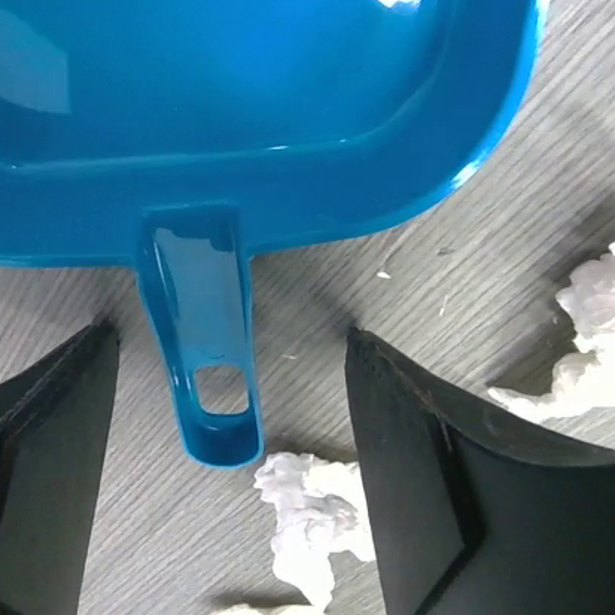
Please say distance from gripper finger tip until the blue dustpan.
(A) 6.5 cm
(B) 13.9 cm
A
